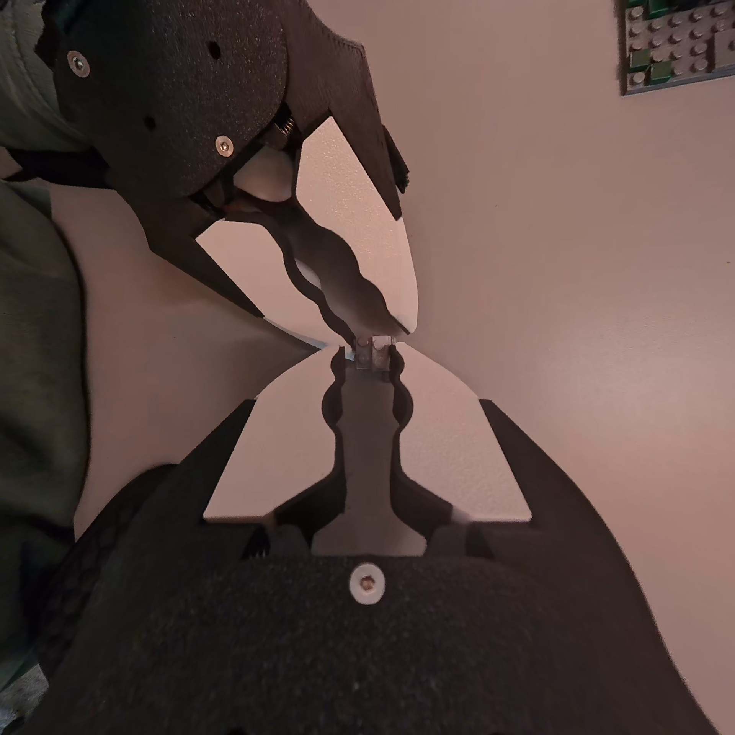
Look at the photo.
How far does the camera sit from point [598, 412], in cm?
roughly 15.3 cm

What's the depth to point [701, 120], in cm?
roughly 14.6 cm

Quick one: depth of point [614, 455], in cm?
roughly 15.1 cm

